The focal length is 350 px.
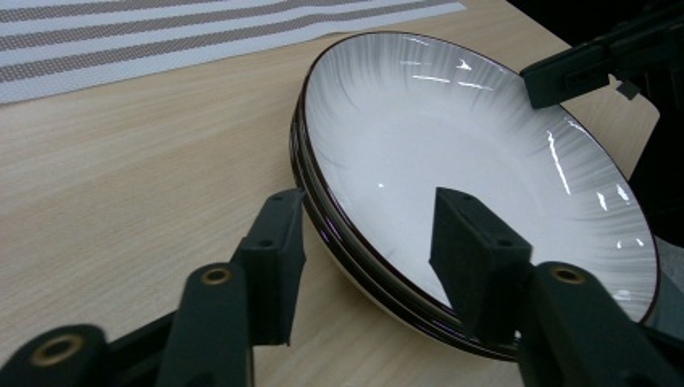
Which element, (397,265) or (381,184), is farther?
(381,184)

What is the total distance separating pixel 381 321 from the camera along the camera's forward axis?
0.154m

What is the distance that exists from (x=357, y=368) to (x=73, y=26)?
0.235 metres

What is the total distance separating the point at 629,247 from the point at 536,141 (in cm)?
7.8

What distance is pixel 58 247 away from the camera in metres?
0.131

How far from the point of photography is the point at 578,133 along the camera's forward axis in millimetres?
214

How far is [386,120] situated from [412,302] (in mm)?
127

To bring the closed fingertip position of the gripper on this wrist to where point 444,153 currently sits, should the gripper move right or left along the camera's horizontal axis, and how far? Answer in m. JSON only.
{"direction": "right", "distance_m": 0.052}

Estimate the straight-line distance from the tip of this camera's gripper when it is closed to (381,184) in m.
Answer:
0.072

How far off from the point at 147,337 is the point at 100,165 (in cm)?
12.3

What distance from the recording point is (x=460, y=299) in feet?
0.260

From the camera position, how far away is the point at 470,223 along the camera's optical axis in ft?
0.260

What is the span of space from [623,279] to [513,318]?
144mm

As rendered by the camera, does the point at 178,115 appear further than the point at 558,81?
No

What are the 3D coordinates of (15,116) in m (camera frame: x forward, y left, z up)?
(0.155, 0.146, 0.034)

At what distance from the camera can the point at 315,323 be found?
0.475 ft

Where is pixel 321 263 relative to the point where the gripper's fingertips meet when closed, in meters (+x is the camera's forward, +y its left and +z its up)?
(0.048, 0.019, -0.025)

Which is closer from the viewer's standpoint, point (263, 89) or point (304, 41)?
point (263, 89)

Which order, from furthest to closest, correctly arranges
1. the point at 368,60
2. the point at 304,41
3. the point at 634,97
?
the point at 634,97, the point at 304,41, the point at 368,60

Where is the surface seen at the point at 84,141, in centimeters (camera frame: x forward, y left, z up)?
(15.9, 11.8, 2.4)

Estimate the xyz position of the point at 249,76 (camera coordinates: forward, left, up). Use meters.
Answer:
(0.219, 0.058, 0.073)

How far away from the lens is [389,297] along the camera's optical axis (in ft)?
0.343

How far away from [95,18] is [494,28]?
1.255 ft

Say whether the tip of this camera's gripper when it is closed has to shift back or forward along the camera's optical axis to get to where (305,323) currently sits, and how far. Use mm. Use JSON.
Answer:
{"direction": "forward", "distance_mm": 30}

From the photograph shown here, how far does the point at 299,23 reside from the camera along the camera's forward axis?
10.70 inches

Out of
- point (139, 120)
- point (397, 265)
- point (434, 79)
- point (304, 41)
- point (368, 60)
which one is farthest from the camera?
point (304, 41)

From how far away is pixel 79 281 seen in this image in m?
0.126
